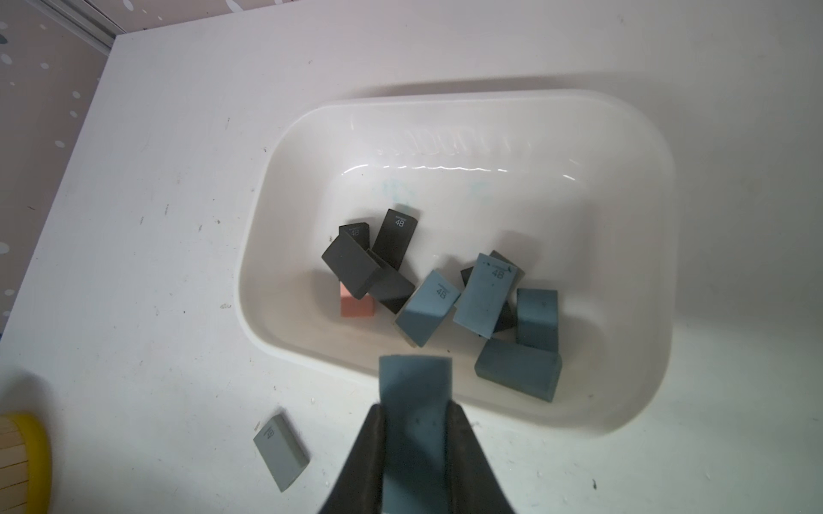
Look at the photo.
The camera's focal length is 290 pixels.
Operator: Which would be the incorrect pick if the instruction was 'take the one on the right in this view', the dark grey eraser at pixel (275, 441) or the blue eraser at pixel (427, 307)?
Robot: the dark grey eraser
Operator: Counting pixel columns from the left edge, does the dark grey eraser at pixel (275, 441) come after the middle column?
Robot: no
